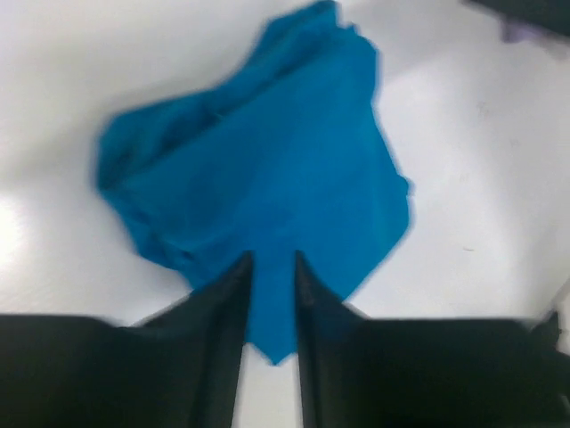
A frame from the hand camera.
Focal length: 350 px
[INFO] the blue cloth near [267, 170] camera distance: 21.1 cm
[INFO] the blue cloth near [267, 170] to the point at [438, 193] dist: 25.9 cm
[INFO] farther from camera (the point at [175, 37] vs the point at [329, 405]): the point at [175, 37]
[INFO] sensor-to-point at [533, 323] distance: 59.4 cm
[INFO] lens-to-point at [69, 294] distance: 21.1 cm
[INFO] lens-to-point at [181, 24] distance: 22.2 cm
[INFO] the point at [272, 133] distance from lens: 21.0 cm
